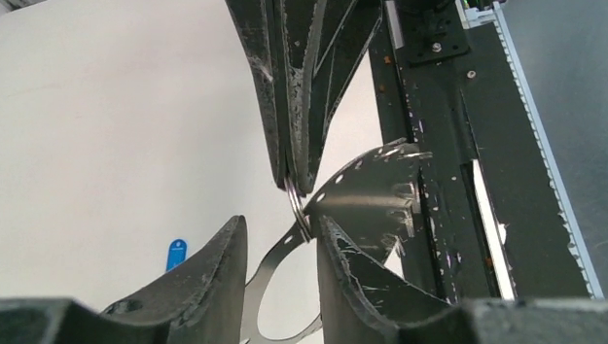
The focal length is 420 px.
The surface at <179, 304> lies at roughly 7.4 cm from the camera.
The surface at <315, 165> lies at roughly 14.4 cm from the camera.
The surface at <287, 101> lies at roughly 12.7 cm from the camera.
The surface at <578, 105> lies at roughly 44.3 cm from the camera.
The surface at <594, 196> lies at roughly 40.3 cm from the camera.
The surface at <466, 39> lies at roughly 50.7 cm from the camera.
